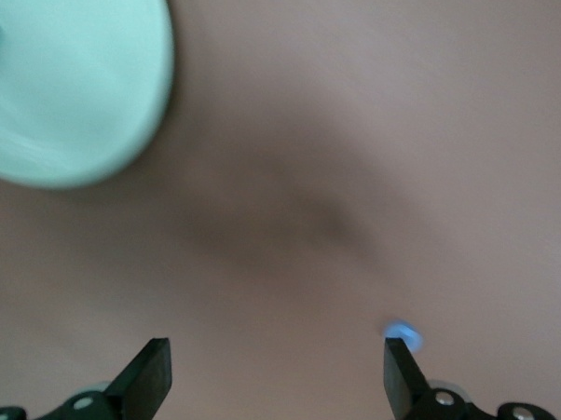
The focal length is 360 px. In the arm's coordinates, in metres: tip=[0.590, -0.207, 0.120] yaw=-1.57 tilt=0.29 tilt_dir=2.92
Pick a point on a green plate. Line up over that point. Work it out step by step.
Green plate: at (88, 47)
Going straight down, the gripper lands at: (297, 228)
Gap right in the image ≈ -0.139 m
Gap up in the image ≈ 0.134 m
Image right, in the arm's axes = (cos(yaw), sin(yaw)) = (cos(-1.57), sin(-1.57)) = (0.001, -1.000)
Image up, in the arm's axes = (-sin(yaw), cos(yaw)) = (1.000, 0.001)
Move = gap right × image right + gap up × image up = -0.139 × (0.001, -1.000) + 0.134 × (1.000, 0.001) = (0.134, 0.139) m
Target = tip + move = (0.590, -0.207) + (0.134, 0.139) = (0.724, -0.068) m
Length of the move = √(0.134² + 0.139²) = 0.193 m
Already lined up (within 0.02 m)? 0.193 ≥ 0.02, so no
